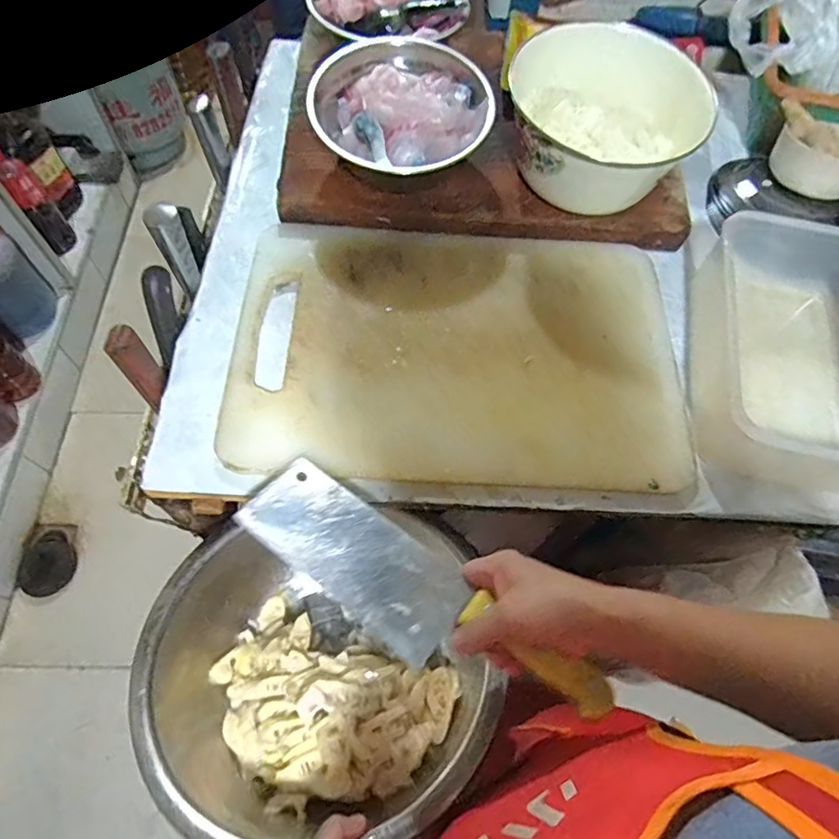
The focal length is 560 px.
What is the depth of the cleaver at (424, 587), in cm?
40.1
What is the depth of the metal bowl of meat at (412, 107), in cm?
59.9
